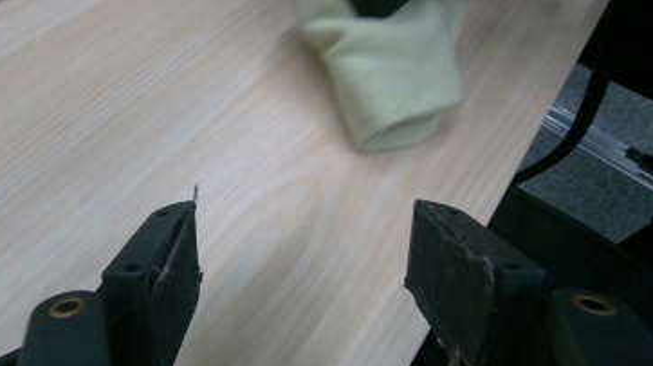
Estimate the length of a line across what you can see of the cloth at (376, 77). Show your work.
True span ≈ 5.1 cm
Edges: (376, 18), (376, 150)
Apparent span = 150 - 18 = 132 px
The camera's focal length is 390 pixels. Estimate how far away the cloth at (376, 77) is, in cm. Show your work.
Depth = focal length * true span / apparent span = 390 * 5.1 / 132 = 15.1 cm
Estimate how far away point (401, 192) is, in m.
0.16
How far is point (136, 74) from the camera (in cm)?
16.1
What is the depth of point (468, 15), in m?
0.21
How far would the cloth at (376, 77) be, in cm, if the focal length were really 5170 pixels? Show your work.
Depth = focal length * true span / apparent span = 5170 * 5.1 / 132 = 199.7 cm
